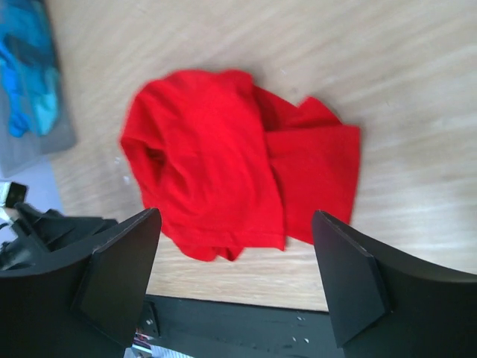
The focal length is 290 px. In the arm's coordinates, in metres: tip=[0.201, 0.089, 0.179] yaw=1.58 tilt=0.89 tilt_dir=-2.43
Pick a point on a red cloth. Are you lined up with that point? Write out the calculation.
Red cloth: at (237, 165)
Where the gripper would land if lowered straight down: (347, 165)
Gap right in the image: about -0.113 m
Gap up in the image: about -0.011 m
Image right, in the arm's axes = (cos(yaw), sin(yaw)) = (cos(1.58), sin(1.58)) = (-0.009, 1.000)
Image up, in the arm's axes = (-sin(yaw), cos(yaw)) = (-1.000, -0.009)
Move = gap right * image right + gap up * image up = -0.113 * (-0.009, 1.000) + (-0.011) * (-1.000, -0.009) = (0.012, -0.113) m
New position = tip + move = (0.201, 0.089) + (0.012, -0.113) = (0.213, -0.024) m
Length of the move = sqrt(0.012^2 + (-0.113)^2) = 0.114 m
Lined up (within 0.02 m)? 0.114 >= 0.02, so no
